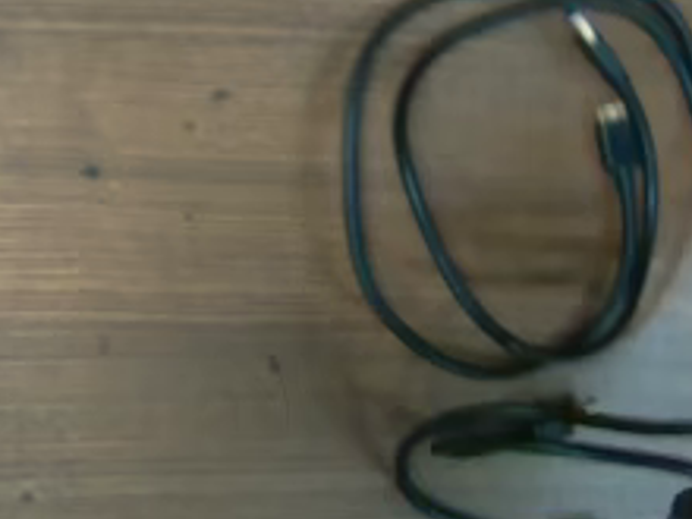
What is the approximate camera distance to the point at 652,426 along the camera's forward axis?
46.5cm

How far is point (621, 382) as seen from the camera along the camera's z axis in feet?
1.496

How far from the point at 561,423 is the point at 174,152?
197 millimetres

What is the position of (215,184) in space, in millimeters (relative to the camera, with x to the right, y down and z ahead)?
(-49, -28, 376)

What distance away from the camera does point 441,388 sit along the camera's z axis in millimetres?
423

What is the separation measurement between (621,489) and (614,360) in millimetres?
56

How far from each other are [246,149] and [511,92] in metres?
0.113

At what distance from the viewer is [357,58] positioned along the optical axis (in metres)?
0.391

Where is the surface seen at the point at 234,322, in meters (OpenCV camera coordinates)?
(-0.043, 0.023, 0.385)

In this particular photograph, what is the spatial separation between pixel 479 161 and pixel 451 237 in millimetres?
32

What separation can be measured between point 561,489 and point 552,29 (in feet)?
0.621

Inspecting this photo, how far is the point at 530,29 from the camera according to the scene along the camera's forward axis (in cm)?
41.9

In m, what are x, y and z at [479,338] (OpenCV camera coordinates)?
(0.051, 0.031, 0.427)

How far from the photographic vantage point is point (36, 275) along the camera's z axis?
0.353 metres

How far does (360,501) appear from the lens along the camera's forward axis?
0.415 meters

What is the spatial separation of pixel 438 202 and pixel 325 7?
0.292ft

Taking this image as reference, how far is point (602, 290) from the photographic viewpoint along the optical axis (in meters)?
0.447

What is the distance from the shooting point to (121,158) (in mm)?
360
